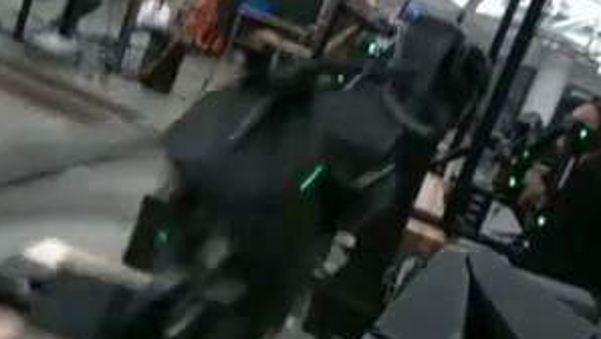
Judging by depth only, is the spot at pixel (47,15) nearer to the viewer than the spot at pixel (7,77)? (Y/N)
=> N
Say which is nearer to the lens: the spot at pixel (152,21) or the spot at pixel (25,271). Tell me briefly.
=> The spot at pixel (25,271) is in front.
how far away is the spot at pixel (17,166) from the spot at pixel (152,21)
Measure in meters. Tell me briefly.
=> It comes to 2.41 m.
